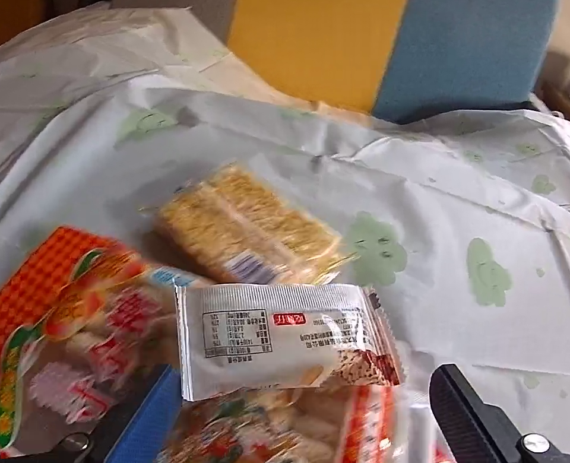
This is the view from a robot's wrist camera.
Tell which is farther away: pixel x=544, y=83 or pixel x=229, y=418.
pixel x=544, y=83
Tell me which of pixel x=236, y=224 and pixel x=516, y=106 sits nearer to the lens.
pixel x=236, y=224
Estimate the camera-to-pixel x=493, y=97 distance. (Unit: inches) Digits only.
29.3
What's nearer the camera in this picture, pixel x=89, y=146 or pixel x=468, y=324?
pixel x=468, y=324
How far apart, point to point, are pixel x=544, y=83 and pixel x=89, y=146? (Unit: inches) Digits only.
51.0
